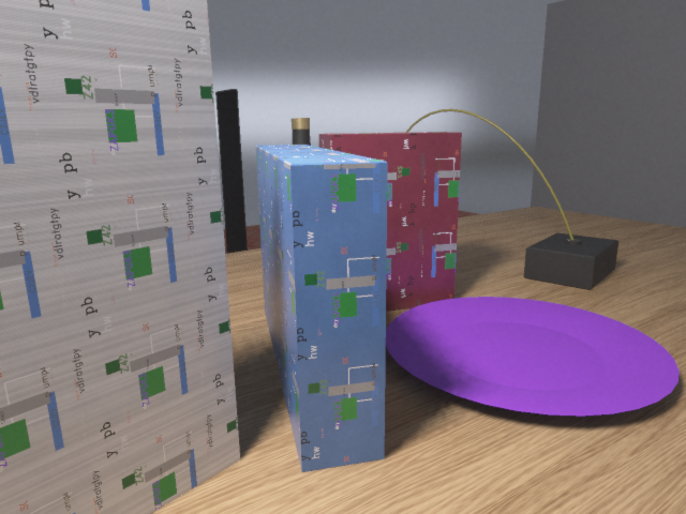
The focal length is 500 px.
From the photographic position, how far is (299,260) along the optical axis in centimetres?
29.1

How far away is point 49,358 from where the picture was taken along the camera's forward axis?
23.7 centimetres

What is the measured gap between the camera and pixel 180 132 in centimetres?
26.8

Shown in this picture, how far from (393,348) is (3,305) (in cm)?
32.8

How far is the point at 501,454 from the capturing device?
1.125ft

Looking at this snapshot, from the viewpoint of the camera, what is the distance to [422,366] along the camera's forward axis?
0.44 m

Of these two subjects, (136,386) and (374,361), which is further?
(374,361)

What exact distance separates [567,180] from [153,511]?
1245mm

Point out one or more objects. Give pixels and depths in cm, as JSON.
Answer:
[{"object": "box", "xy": [326, 297], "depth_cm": 30.0}, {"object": "plate", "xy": [532, 356], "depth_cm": 47.8}]

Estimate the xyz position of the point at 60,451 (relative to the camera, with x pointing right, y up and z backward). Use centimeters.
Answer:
(-13.9, -9.6, -24.8)

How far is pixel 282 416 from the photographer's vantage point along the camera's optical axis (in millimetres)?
391

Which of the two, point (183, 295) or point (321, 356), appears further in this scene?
point (321, 356)

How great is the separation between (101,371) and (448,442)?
234 millimetres

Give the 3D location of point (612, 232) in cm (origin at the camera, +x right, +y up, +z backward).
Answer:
(55.1, 4.9, -102.7)

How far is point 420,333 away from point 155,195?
12.97 inches

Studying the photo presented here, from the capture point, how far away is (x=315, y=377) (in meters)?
0.31

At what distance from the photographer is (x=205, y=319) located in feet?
0.98

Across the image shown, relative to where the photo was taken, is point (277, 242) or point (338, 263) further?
point (277, 242)
